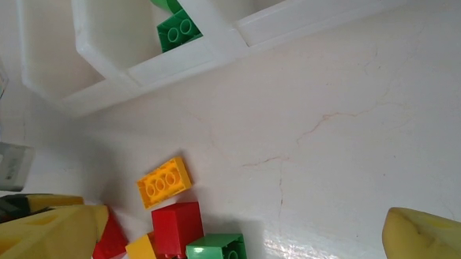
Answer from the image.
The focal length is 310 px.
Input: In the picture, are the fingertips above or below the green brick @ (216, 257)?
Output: In the picture, the fingertips are above the green brick @ (216, 257).
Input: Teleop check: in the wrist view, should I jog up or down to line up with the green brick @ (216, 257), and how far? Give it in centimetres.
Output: Target offset 13.9 cm down.
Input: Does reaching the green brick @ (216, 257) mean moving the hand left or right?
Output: Easy: left.
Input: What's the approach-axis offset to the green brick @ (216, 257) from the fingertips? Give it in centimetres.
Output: Approximately 9.5 cm.
